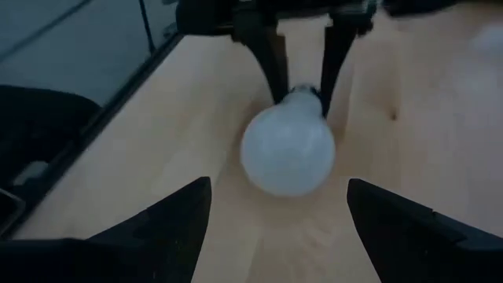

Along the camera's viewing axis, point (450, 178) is 18.5 centimeters out.
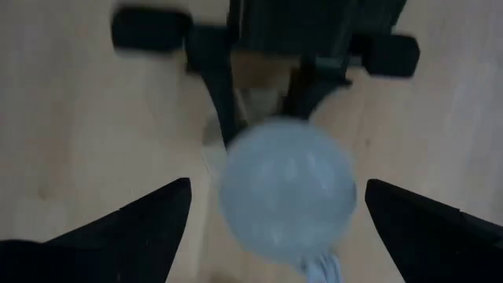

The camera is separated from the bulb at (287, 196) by 11.1 centimeters.
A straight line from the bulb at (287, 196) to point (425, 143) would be 21.4 centimeters long.
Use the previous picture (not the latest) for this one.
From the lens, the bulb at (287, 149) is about 14.5 centimeters away.
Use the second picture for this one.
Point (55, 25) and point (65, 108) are 6.9 centimeters apart.
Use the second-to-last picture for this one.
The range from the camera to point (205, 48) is 30.6 centimeters.
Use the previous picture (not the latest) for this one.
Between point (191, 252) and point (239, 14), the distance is 15.7 centimeters.
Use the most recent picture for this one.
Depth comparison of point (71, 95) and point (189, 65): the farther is point (71, 95).
